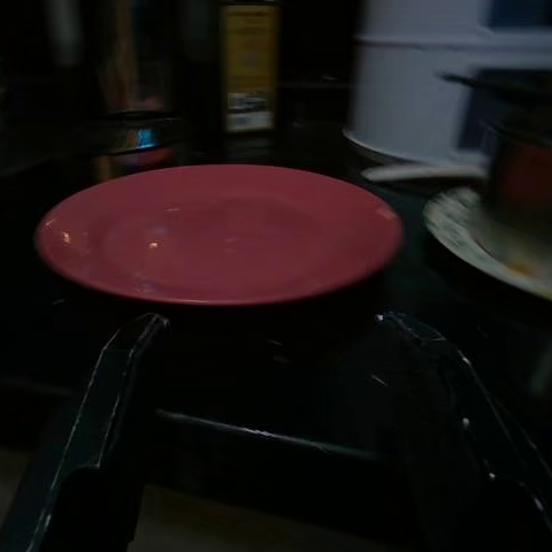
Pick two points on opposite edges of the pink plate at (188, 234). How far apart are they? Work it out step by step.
Real size ≈ 19.5 cm
Opposite edges: (37, 234), (400, 234)
Size in pixels = 400 − 37 = 363 px
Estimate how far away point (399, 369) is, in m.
0.09
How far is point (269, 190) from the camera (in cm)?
35.4
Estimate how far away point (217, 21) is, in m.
0.50
